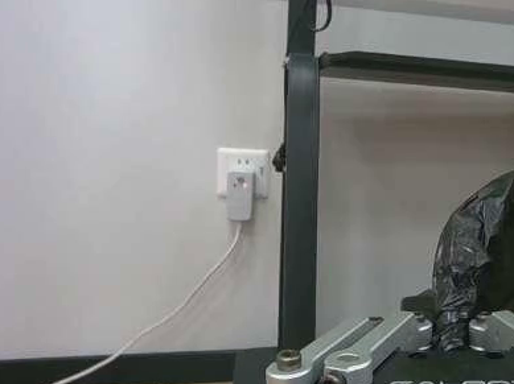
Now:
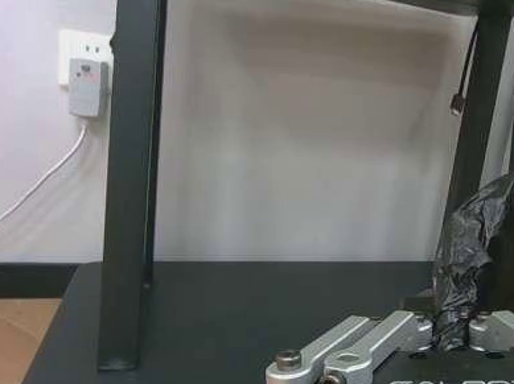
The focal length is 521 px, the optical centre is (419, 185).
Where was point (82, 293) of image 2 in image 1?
[248, 380]
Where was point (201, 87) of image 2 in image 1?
[332, 185]
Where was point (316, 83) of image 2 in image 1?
[431, 171]
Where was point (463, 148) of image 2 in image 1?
out of view
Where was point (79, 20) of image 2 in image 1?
[233, 138]
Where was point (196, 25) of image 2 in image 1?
[326, 132]
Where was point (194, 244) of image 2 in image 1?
[330, 327]
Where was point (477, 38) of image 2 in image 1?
out of view
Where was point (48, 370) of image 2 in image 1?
out of view
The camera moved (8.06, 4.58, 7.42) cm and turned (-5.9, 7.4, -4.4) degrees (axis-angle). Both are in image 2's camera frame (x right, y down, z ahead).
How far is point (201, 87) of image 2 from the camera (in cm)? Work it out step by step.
Same point in image 1: (332, 185)
Lens distortion: small
Without the rotation = (332, 185) rotated by (5.9, -7.4, 4.4) degrees = (263, 121)
Disparity in x = 263 − 201 = 62 px
Pixels from centre = 263 − 419 = -156 px
Depth = (focal length × move right − pixels from centre × move ahead) ÷ disparity = (521 × 8.06 − (-156) × 7.42) ÷ 62 = (4199.26 − (-1157.52)) ÷ 62 = 5356.78 ÷ 62 = 86.4 cm
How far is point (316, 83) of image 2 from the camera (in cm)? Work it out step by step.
Same point in image 1: (431, 171)
Lens distortion: small
Without the rotation = (431, 171) rotated by (5.9, -7.4, 4.4) degrees = (366, 115)
Disparity in x = 366 − 316 = 50 px
Pixels from centre = 366 − 419 = -53 px
Depth = (focal length × move right − pixels from centre × move ahead) ÷ disparity = (521 × 8.06 − (-53) × 7.42) ÷ 50 = (4199.26 − (-393.26)) ÷ 50 = 4592.52 ÷ 50 = 91.9 cm
